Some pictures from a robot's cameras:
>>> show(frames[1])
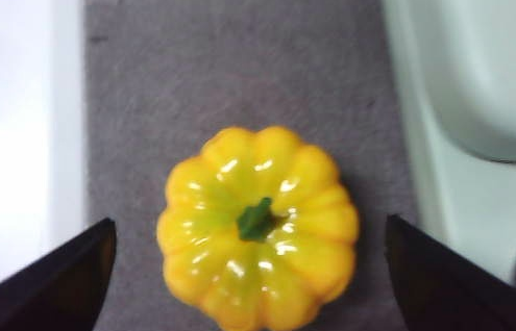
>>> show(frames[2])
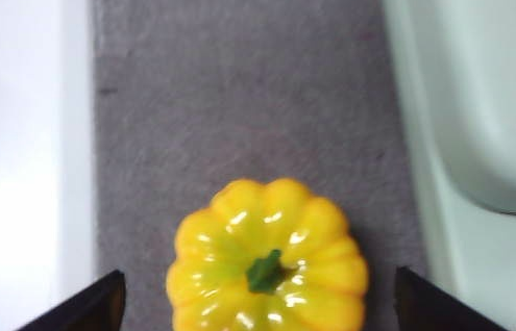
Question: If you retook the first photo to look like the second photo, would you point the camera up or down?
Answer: up

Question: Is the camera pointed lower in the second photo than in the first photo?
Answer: no

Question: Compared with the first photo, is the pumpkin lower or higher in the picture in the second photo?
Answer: lower

